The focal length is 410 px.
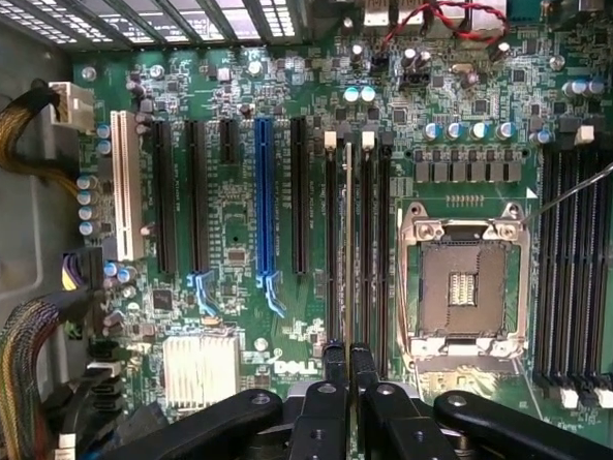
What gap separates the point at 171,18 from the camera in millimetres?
201

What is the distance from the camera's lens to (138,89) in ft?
0.775

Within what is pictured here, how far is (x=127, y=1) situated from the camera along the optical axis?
7.28 inches

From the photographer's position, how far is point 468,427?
93mm

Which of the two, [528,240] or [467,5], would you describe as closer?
[467,5]

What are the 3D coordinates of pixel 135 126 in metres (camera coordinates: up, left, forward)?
(0.060, 0.099, 0.238)

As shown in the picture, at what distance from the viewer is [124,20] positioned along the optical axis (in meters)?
0.204

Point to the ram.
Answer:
(349, 242)

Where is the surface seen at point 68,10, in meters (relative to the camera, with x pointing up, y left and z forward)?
(0.103, 0.112, 0.192)

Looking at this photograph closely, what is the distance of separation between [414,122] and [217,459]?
0.658 ft

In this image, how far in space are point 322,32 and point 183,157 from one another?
0.356 feet

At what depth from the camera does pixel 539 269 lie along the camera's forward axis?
0.236 meters

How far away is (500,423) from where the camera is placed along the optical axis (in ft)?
0.295

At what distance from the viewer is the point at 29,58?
0.725ft

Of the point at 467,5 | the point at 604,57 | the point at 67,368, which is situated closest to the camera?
the point at 467,5

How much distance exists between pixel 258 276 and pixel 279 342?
0.046 meters

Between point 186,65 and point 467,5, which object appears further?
point 186,65

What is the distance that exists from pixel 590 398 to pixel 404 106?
0.194 m

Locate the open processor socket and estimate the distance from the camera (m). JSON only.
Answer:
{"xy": [463, 283], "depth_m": 0.238}
